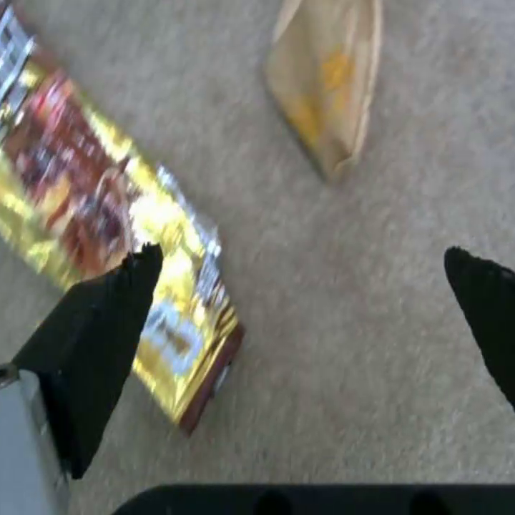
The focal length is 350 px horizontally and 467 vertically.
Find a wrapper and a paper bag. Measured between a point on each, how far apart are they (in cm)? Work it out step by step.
Wrapper: at (69, 171), depth ≈ 18.1 cm
Paper bag: at (327, 79), depth ≈ 19.1 cm
Gap in the image plane ≈ 14.2 cm
Depth gap = 19.1 - 18.1 = 1.0 cm
Straight-line distance = √(gap in the image plane² + depth gap²) = √(14.2² + 1.0²) = 14.2 cm
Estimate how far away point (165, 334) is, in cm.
17.0
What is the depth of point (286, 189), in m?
0.22
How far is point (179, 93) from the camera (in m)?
0.22
